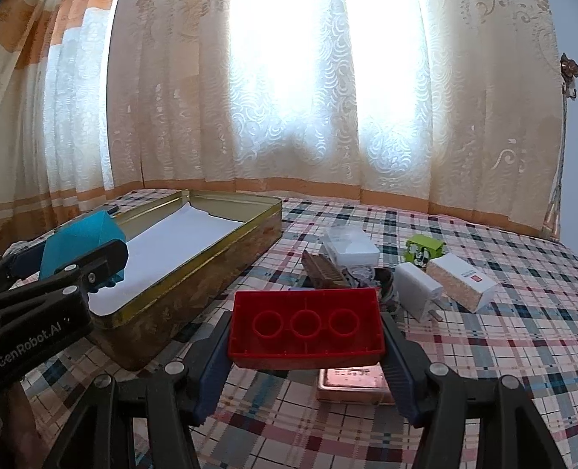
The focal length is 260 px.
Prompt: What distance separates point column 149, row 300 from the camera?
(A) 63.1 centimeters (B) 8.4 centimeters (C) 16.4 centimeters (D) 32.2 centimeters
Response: C

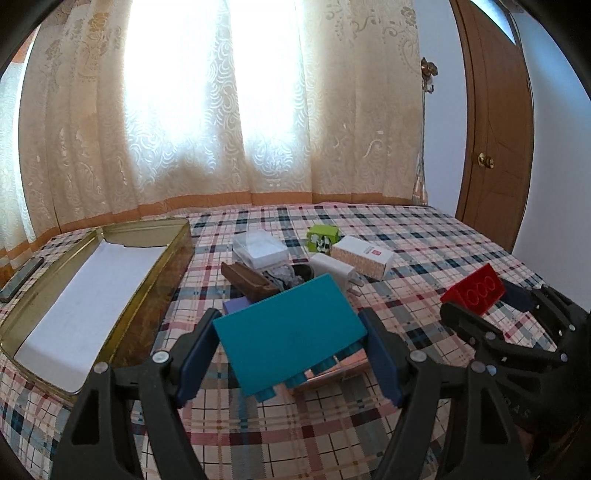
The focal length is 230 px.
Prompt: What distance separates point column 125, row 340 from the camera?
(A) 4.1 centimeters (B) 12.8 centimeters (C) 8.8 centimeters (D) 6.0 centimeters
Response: B

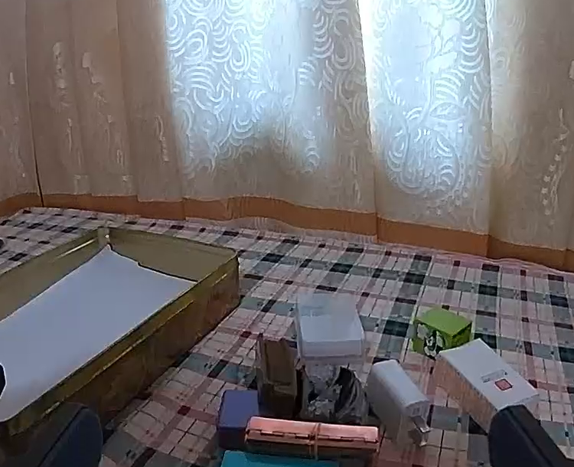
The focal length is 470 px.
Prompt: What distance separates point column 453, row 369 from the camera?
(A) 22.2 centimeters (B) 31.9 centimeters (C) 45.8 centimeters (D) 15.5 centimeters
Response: B

